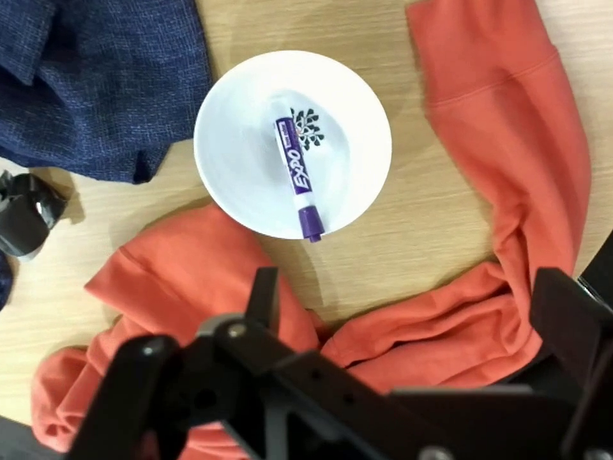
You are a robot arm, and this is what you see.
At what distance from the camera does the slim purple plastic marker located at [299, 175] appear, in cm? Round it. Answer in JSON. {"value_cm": 38}
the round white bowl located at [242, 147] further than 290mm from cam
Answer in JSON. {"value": true}
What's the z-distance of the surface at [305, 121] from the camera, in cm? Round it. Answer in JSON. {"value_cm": 41}
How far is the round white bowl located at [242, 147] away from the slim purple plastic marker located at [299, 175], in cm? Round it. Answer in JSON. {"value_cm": 6}
